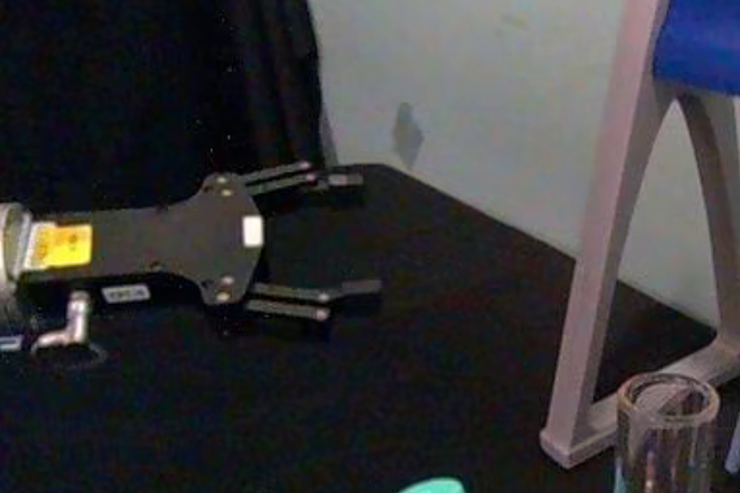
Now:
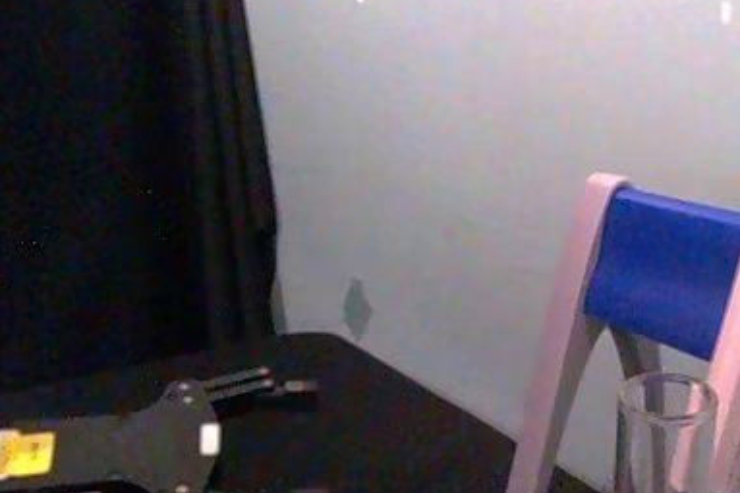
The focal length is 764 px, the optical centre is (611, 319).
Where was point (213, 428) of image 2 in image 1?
[255, 220]
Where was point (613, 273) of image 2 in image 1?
[685, 23]
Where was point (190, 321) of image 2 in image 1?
[242, 160]
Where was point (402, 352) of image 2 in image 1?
[456, 177]
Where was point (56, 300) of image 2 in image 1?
[107, 138]
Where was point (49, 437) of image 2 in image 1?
[86, 230]
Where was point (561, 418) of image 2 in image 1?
[628, 200]
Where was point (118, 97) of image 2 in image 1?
out of view
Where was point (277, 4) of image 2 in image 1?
out of view
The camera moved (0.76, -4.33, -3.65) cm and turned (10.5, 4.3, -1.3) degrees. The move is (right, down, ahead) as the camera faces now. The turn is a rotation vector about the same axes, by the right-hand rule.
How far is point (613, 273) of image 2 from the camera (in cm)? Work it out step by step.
In image 1: (685, 23)
Lens distortion: small
Corrected for the turn = (685, 23) rotated by (-10.5, -4.3, 1.3) degrees = (630, 177)
Disparity in y = 177 - 273 = -96 px
Pixels from centre = 177 - 319 = -142 px
Depth = (focal length * move down - pixels from centre * move ahead) / disparity = (764 * (-4.33) - (-142) * (-3.65)) / (-96) = (-3308.12 - 518.3) / (-96) = -3826.42 / (-96) = 39.9 cm
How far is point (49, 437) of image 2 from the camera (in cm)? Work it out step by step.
In image 1: (86, 230)
Lens distortion: too large to triangulate
Depth ≈ 36.7 cm
